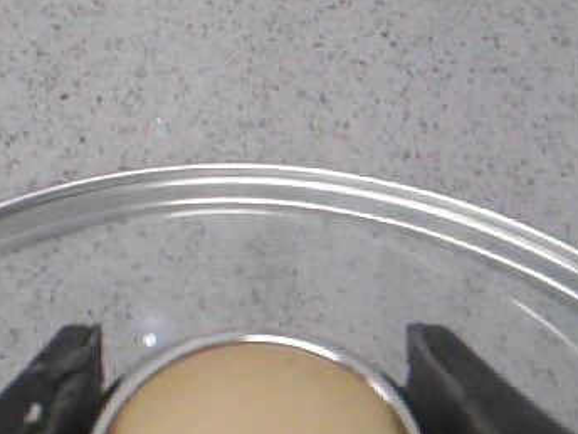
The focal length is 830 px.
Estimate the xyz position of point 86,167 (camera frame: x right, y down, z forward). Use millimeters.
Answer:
(-60, -15, 243)

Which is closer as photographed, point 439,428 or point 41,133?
point 439,428

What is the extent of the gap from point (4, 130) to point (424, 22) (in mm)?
149

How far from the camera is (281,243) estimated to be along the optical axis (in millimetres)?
230

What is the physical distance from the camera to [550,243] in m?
0.233

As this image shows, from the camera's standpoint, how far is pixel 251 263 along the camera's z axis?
0.738 feet

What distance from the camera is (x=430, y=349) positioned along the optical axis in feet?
0.349

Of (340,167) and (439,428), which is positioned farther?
(340,167)

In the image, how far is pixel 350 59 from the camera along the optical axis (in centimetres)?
28.1

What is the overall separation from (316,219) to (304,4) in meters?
0.101

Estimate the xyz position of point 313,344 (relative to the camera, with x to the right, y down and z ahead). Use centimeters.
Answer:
(0.3, 1.5, 10.1)

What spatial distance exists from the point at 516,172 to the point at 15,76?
161mm

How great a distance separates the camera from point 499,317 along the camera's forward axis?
0.717 ft

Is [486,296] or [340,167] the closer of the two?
[486,296]

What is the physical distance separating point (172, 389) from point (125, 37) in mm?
208

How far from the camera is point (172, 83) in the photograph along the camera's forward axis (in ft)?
0.882

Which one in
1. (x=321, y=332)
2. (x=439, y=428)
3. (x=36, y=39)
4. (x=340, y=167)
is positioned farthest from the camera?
(x=36, y=39)

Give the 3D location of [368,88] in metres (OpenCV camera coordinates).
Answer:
(0.026, -0.042, 0.272)

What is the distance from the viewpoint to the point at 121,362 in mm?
203

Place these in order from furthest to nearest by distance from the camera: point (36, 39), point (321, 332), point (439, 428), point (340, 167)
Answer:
point (36, 39)
point (340, 167)
point (321, 332)
point (439, 428)

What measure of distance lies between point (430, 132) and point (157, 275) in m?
0.099

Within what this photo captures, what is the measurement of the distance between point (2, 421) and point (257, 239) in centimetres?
14.7

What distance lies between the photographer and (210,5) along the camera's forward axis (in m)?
0.296
